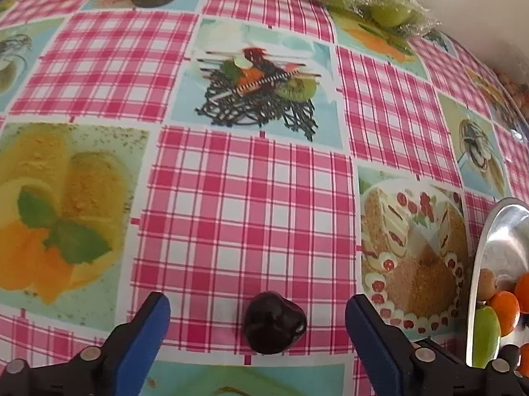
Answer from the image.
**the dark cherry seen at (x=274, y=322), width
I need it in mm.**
27

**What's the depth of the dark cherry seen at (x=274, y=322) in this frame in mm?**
115

